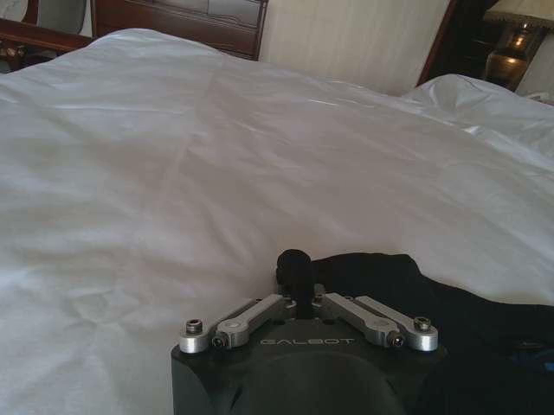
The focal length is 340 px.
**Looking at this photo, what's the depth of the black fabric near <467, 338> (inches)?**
8.6 in

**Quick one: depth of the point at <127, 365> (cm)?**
14.7 cm

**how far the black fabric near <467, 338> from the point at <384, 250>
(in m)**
0.088 m

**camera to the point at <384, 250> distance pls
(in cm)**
28.3 cm

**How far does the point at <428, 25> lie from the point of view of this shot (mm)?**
2981 mm

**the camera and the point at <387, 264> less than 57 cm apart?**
yes

